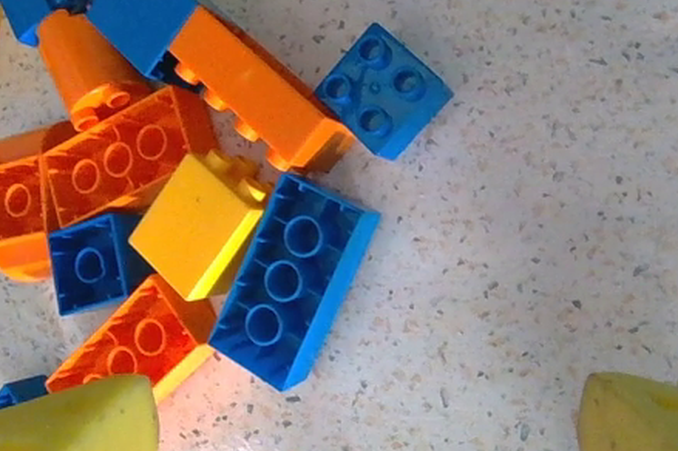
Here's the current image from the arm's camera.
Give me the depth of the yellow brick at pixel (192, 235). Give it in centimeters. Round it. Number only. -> 20
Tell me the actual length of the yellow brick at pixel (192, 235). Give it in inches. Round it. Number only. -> 2
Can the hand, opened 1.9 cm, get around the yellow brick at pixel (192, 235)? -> Nope.
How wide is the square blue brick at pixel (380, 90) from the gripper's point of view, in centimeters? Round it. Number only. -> 3
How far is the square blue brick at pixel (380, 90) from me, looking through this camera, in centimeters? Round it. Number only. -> 19
